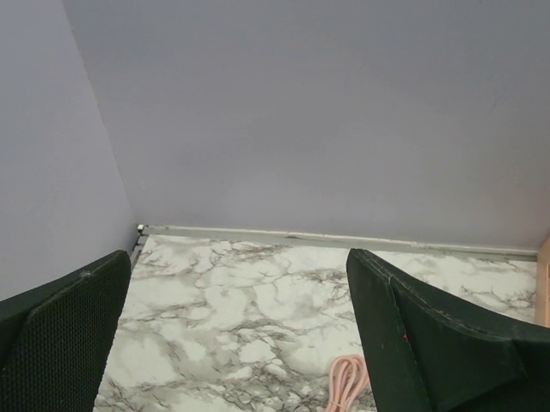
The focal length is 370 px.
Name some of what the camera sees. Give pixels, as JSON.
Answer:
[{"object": "pink cable", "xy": [347, 379]}]

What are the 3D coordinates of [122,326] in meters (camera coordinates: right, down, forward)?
(-0.268, 0.212, 0.634)

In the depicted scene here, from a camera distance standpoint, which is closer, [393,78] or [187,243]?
[393,78]

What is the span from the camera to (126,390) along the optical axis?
552mm

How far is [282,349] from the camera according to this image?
61.1 centimetres

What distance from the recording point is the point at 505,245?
2.637ft

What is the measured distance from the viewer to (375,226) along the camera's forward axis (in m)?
0.796

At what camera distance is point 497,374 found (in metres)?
0.062

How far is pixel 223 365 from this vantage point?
589 millimetres

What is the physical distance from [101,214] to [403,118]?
1.856 ft

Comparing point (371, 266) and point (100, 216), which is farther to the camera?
point (100, 216)

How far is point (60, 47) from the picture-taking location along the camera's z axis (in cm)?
53.8

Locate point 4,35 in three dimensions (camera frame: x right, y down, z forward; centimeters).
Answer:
(-32.7, -20.6, 43.2)

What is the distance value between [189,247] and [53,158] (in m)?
0.328

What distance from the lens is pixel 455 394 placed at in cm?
7.4

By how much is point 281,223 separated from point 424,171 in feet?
0.992

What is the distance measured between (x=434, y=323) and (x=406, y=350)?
18mm
